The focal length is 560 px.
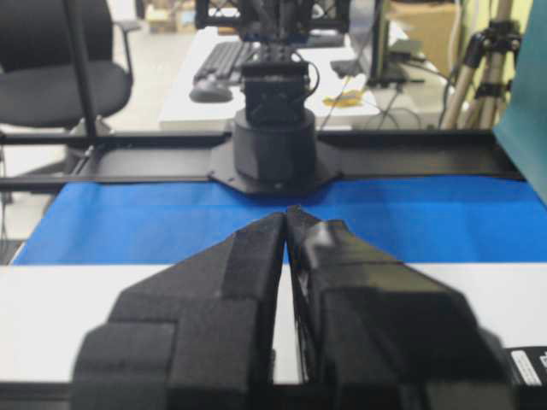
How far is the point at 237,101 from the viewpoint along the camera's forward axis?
1283 millimetres

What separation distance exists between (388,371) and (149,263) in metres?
0.586

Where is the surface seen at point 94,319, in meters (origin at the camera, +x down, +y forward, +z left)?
(0.015, 0.081, 0.026)

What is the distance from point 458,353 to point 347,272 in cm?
2.6

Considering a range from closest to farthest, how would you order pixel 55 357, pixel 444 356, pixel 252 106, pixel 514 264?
pixel 444 356, pixel 55 357, pixel 514 264, pixel 252 106

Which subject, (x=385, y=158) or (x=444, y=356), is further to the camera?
(x=385, y=158)

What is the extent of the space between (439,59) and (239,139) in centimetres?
167.2

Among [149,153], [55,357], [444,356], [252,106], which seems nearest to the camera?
[444,356]

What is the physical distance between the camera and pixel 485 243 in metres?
0.699

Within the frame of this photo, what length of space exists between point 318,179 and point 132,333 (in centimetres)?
74.8

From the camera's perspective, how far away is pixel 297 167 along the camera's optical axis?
2.637 ft

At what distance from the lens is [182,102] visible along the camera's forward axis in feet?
4.152

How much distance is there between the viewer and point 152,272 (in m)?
0.098

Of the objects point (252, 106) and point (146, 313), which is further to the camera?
point (252, 106)

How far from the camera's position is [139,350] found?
0.079m

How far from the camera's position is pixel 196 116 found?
3.915 feet

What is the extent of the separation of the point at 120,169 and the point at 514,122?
2.084 feet

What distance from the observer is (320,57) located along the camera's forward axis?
1705 mm

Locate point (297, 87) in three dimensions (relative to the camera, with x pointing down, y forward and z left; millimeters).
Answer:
(-172, 763, -38)

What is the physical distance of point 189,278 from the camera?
99 millimetres

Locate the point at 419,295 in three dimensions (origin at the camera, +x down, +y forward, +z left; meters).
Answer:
(0.013, 0.087, -0.023)

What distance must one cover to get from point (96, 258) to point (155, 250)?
6.8cm
